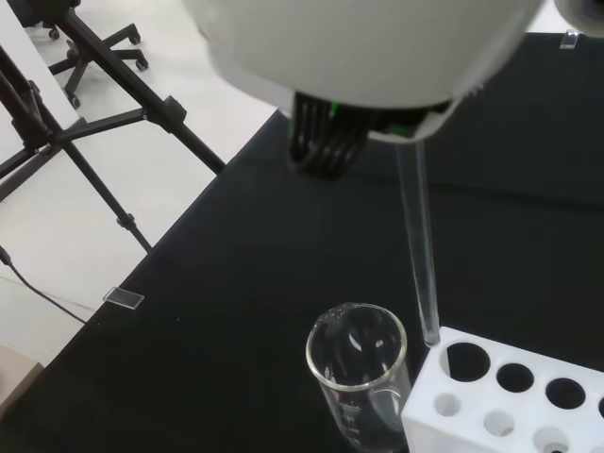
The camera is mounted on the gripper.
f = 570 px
Q: Depth estimate for the spot at 289,207, please. Round it. Say it as you would aloud.
A: sixty-six centimetres
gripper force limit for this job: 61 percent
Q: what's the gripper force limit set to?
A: the gripper force limit is 61 percent.
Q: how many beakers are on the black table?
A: just one
Q: Is the spot at 97,68 out past 600 centimetres from the camera? Answer yes or no.
A: no
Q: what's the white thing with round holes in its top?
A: it's a test tube rack.
Q: Can you tell how far the white test tube rack at pixel 509,401 is from the camera? Round it. Say it as you would aloud.
A: thirty-four centimetres
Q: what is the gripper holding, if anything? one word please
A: tube
